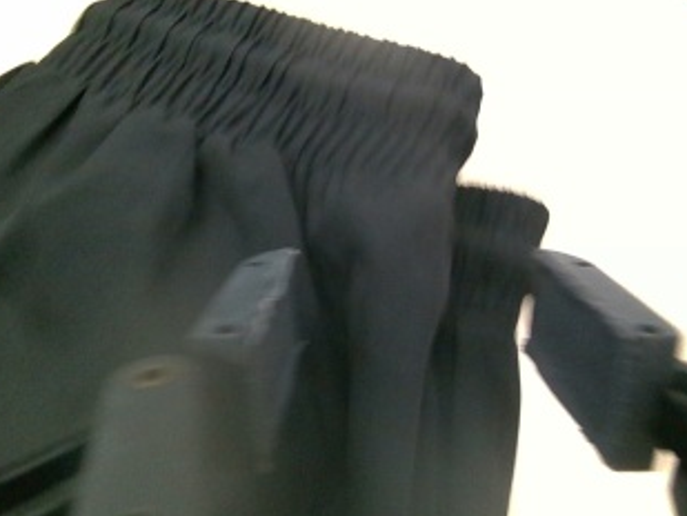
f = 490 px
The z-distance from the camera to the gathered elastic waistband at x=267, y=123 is 16 centimetres.
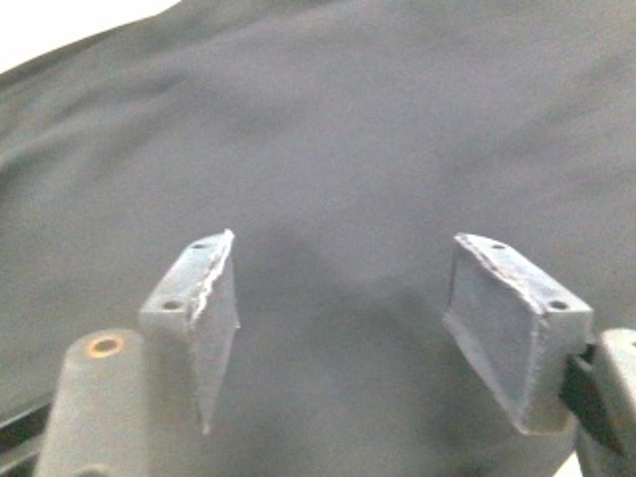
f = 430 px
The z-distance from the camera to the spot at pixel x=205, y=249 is 9 centimetres.
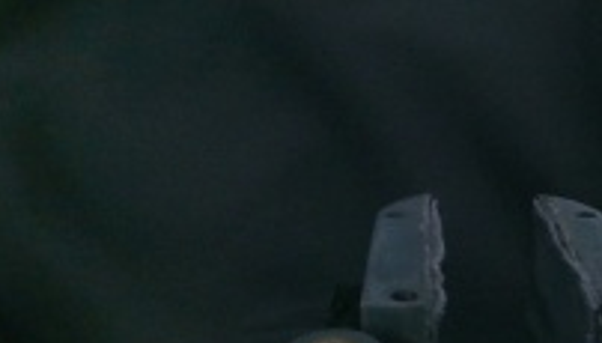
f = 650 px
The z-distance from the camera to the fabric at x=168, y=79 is 21 centimetres.
